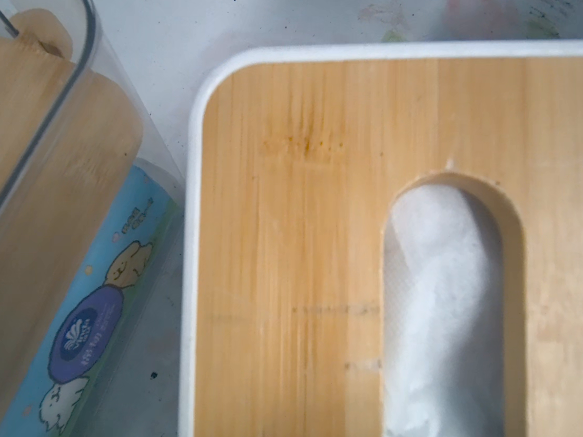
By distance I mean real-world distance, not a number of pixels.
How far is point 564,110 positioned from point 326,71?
2.14 inches

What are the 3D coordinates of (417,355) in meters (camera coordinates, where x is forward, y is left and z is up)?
(0.086, -0.031, -0.032)

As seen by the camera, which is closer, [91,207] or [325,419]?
[325,419]

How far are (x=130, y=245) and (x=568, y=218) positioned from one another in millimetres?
144

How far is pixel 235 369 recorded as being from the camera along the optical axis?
70 mm

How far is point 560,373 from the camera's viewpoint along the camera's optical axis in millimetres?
76

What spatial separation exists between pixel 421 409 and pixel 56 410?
139 mm

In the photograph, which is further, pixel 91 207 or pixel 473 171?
pixel 91 207

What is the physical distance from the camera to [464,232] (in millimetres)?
91

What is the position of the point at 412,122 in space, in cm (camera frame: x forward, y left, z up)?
(8.4, -2.7, 2.0)

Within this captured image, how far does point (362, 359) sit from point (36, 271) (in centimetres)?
10.3

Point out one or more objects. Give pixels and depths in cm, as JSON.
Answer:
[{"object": "blue tissue pack", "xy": [108, 297], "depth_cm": 14.3}]

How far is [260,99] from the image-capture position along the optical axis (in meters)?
0.086

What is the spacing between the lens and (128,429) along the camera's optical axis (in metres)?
0.161

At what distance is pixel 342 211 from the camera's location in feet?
0.265

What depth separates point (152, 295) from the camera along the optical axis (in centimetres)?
17.9

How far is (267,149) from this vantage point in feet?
0.273
